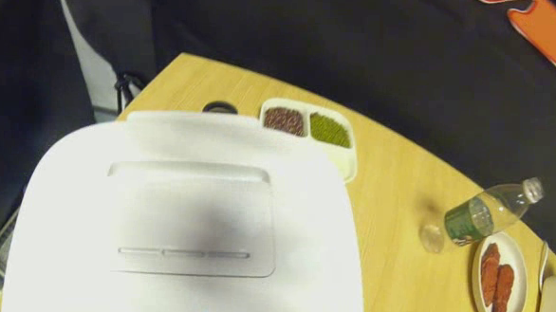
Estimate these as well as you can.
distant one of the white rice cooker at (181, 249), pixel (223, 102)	Pixel (223, 102)
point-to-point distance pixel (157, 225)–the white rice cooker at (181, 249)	2.4 cm
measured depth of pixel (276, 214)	19.6 cm
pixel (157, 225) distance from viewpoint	16.8 cm
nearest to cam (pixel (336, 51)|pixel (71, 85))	Pixel (336, 51)
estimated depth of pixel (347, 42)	49.4 cm
